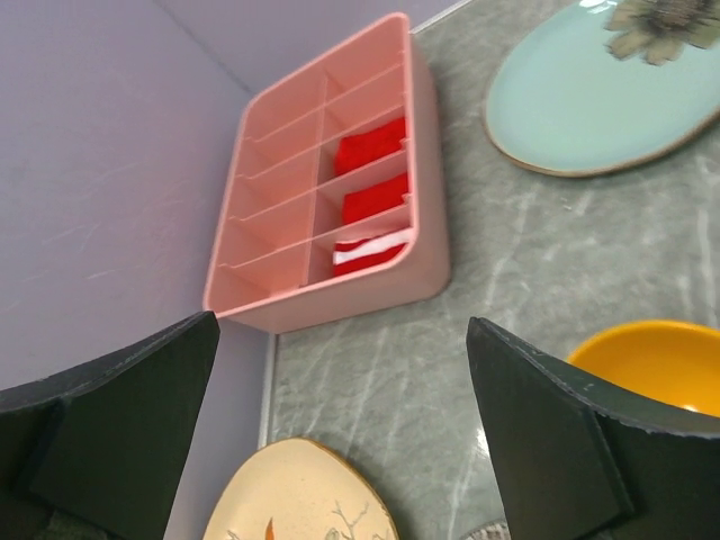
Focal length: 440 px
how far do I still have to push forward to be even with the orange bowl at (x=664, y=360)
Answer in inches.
1.5 in

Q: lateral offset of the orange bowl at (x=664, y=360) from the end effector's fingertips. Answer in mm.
177 mm right

